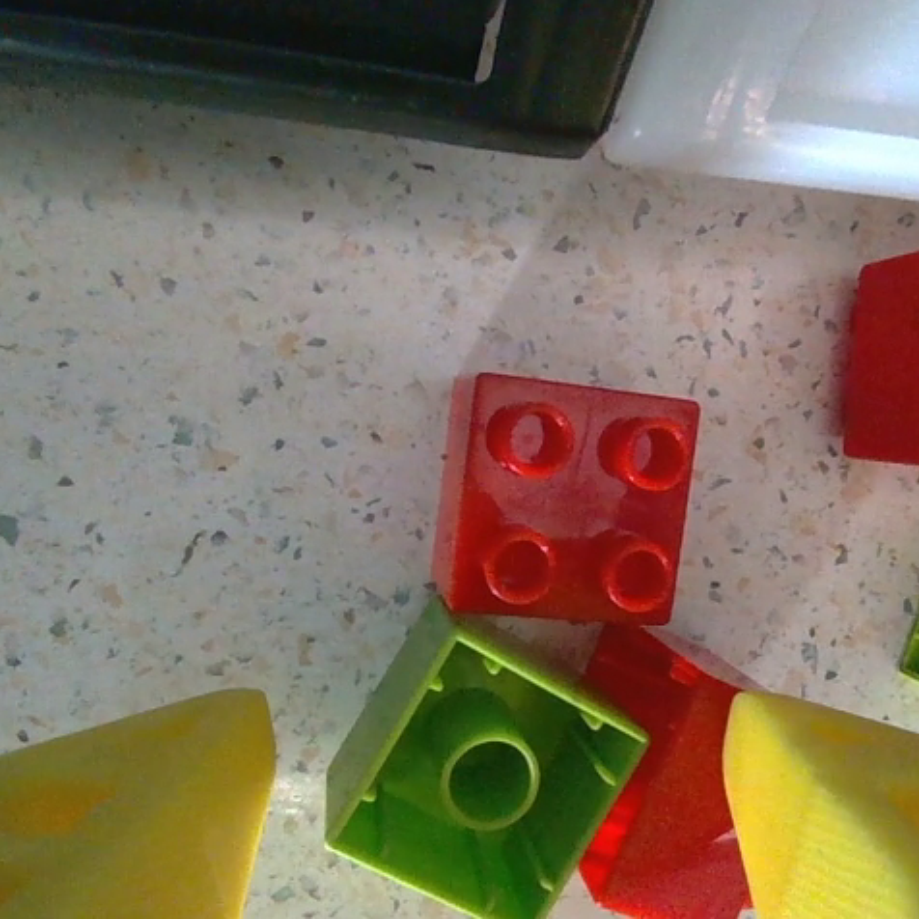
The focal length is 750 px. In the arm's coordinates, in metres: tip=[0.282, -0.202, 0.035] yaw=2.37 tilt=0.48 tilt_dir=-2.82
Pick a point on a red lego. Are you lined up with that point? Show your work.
Red lego: pixel (661, 804)
Going straight down, the gripper lands at: (485, 711)
Gap right in the picture ≈ 0.023 m
Gap up in the picture ≈ -0.014 m
Picture right, in the arm's axes = (cos(yaw), sin(yaw)) = (cos(2.37), sin(2.37)) = (-0.717, 0.697)
Picture up, in the arm's axes = (-sin(yaw), cos(yaw)) = (-0.697, -0.717)
Move = gap right × picture right + gap up × picture up = 0.023 × (-0.717, 0.697) + (-0.014) × (-0.697, -0.717) = (-0.007, 0.026) m
New position = tip + move = (0.282, -0.202) + (-0.007, 0.026) = (0.275, -0.176) m
Distance to move = √((-0.007)² + 0.026²) = 0.027 m
Lined up (within 0.02 m)? 0.027 ≥ 0.02, so no
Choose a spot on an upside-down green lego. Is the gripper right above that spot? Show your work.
Upside-down green lego: pixel (487, 775)
Going straight down, the gripper lands at: (485, 711)
Gap right in the picture ≈ 0.001 m
Gap up in the picture ≈ -0.011 m
Picture right, in the arm's axes = (cos(yaw), sin(yaw)) = (cos(2.37), sin(2.37)) = (-0.717, 0.697)
Picture up, in the arm's axes = (-sin(yaw), cos(yaw)) = (-0.697, -0.717)
Move = gap right × picture right + gap up × picture up = 0.001 × (-0.717, 0.697) + (-0.011) × (-0.697, -0.717) = (0.007, 0.009) m
New position = tip + move = (0.282, -0.202) + (0.007, 0.009) = (0.289, -0.193) m
Distance to move = √(0.007² + 0.009²) = 0.011 m
Lined up (within 0.02 m)? 0.011 < 0.02, so yes
